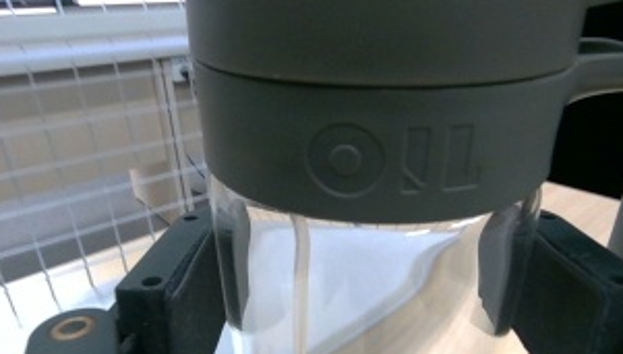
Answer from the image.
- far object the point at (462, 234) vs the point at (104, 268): The point at (104, 268)
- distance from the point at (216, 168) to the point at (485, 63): 41 mm
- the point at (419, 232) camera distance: 61 mm
